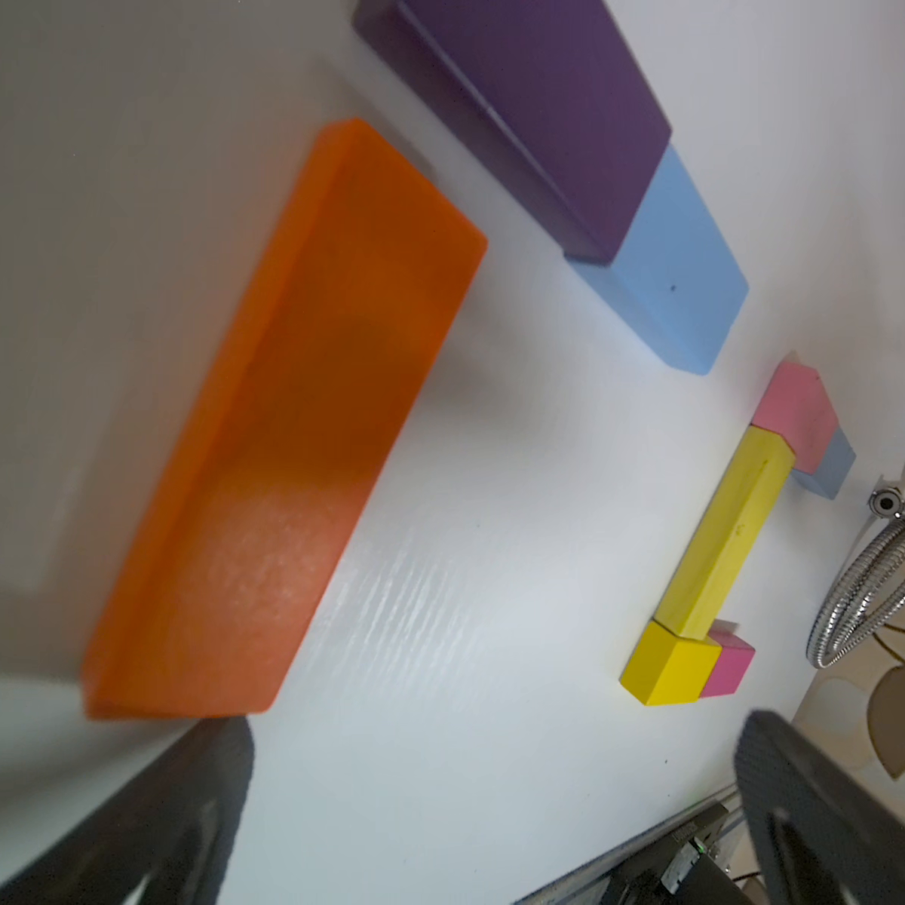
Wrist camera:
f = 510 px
> What's the camera's distance to the purple block at (525, 101)? (Unit: centimeters)
8.2 cm
> distance camera the orange block at (280, 424)
(Unit: centimeters)
7.7 cm
